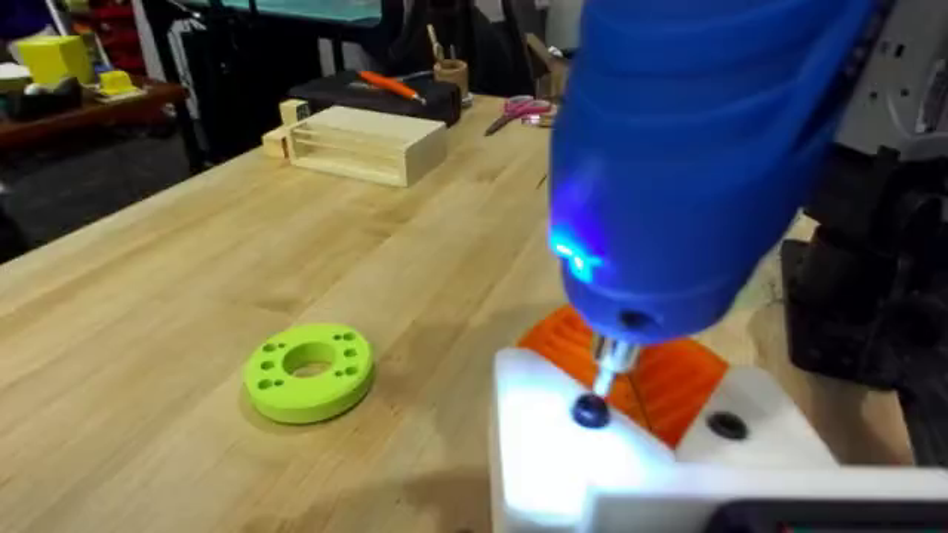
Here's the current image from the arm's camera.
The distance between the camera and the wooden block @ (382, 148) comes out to 68 cm.
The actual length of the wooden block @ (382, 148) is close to 21 cm.
